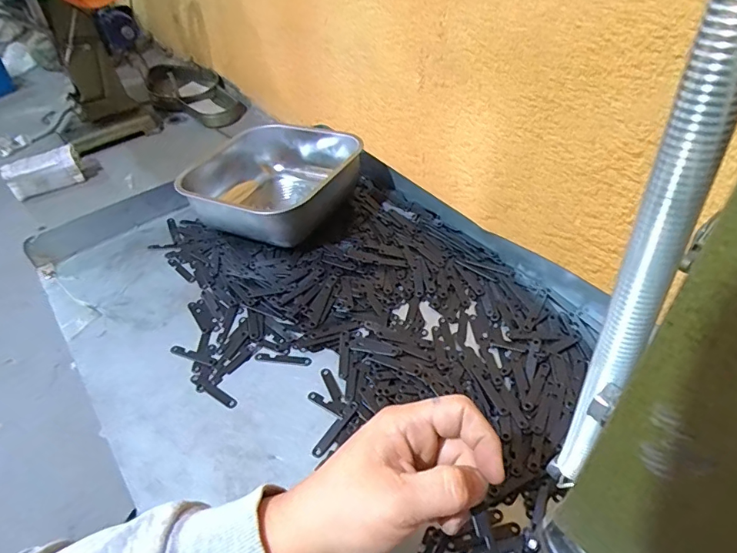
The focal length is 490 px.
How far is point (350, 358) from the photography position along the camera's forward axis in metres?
0.433

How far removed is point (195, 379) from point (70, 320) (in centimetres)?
16.8

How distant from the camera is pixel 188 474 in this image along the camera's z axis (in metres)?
0.369

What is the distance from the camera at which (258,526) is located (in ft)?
0.835

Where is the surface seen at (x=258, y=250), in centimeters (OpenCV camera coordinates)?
(-12.2, -2.8, 53.9)

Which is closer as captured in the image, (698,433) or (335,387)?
(698,433)

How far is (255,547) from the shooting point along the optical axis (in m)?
0.249

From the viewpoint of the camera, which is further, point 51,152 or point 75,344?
point 51,152

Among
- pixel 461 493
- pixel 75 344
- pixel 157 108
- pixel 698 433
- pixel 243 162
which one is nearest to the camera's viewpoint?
pixel 698 433

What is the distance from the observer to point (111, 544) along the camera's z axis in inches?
10.67

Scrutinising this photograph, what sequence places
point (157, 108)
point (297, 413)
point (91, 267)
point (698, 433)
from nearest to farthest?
point (698, 433)
point (297, 413)
point (91, 267)
point (157, 108)

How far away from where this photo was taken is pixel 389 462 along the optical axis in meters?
0.250

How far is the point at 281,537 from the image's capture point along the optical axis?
252 millimetres

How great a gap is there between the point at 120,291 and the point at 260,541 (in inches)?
14.33

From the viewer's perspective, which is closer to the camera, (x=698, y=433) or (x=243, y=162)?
(x=698, y=433)

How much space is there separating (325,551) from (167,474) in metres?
0.184

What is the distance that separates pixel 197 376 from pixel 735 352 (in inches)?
16.84

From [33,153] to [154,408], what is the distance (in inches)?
84.60

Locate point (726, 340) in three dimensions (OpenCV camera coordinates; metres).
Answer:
(0.045, 0.008, 0.062)

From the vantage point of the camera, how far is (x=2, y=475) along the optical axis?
1283 millimetres

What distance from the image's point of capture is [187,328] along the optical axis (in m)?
0.475

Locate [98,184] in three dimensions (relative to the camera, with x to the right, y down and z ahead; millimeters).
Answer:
(-1242, -422, 2242)

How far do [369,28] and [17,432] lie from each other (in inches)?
64.55
